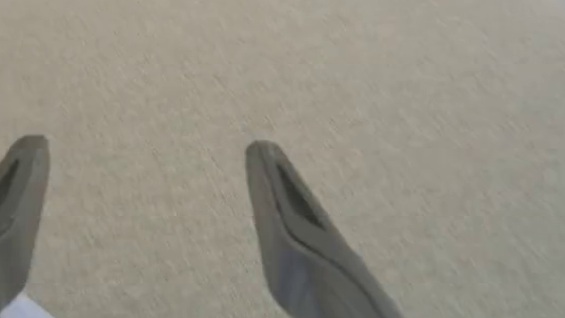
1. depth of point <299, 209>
Approximately 9.5 cm
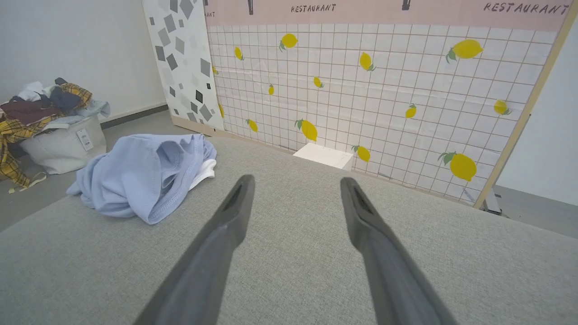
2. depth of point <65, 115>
Approximately 105.4 cm
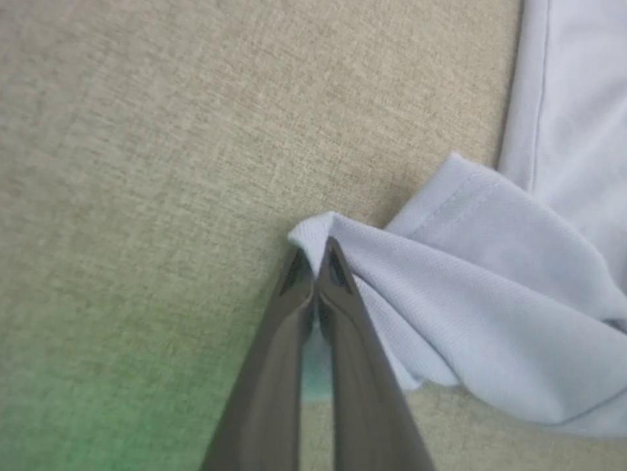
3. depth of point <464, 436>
Approximately 12.6 cm
